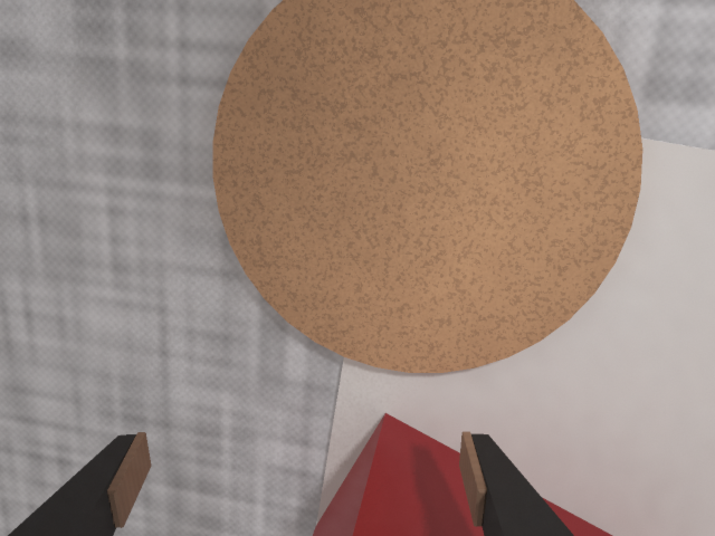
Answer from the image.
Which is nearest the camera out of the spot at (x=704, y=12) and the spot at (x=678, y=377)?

The spot at (x=704, y=12) sits closer.

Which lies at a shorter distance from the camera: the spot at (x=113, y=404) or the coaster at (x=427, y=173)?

It looks like the coaster at (x=427, y=173) is nearer.

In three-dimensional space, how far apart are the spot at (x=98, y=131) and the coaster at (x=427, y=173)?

I'd say 8.6 cm.

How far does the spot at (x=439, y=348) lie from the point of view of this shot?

Looks like 14.6 cm.

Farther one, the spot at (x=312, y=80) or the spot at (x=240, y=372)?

The spot at (x=240, y=372) is the more distant one.

